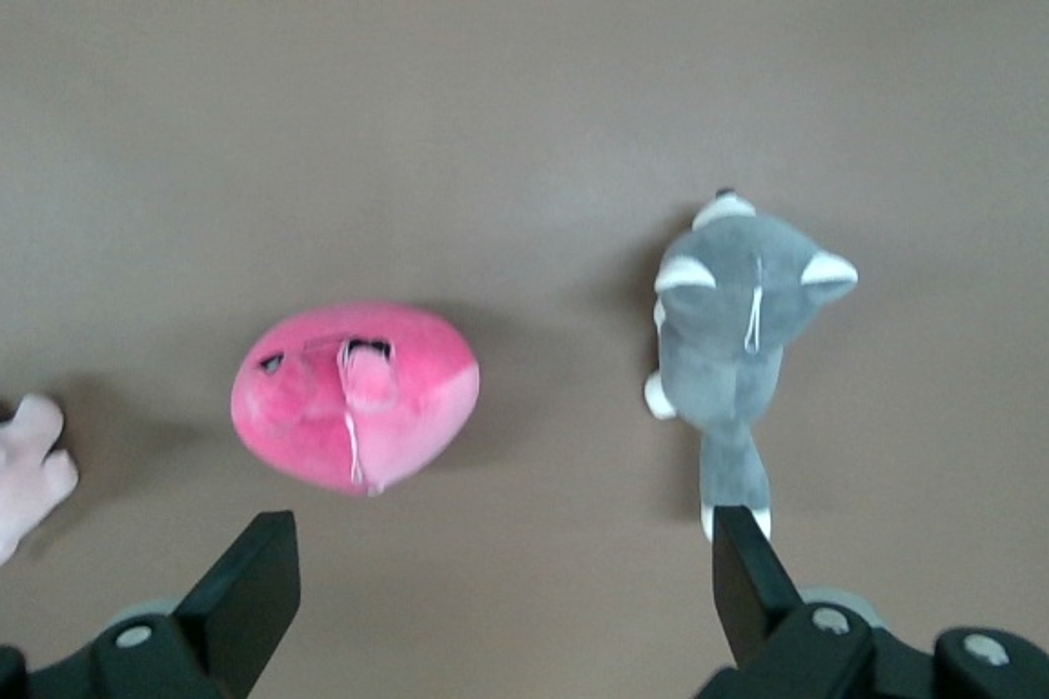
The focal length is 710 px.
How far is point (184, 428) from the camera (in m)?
0.637
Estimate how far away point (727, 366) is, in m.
0.543
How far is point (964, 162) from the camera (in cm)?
64.1
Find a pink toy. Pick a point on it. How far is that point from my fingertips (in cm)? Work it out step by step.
Where the fingertips would meet: pixel (506, 521), depth ≈ 16.4 cm
Pink toy: pixel (352, 394), depth ≈ 45.3 cm
Forward = object depth - fingertip depth = 45.3 - 16.4 = 28.9 cm
Right of the fingertips ≈ -11.8 cm
Down from the fingertips ≈ 2.3 cm
Straight-line distance = sqrt(forward^2 + right^2 + down^2) = sqrt(28.9^2 + (-11.8)^2 + 2.3^2) = 31.3 cm
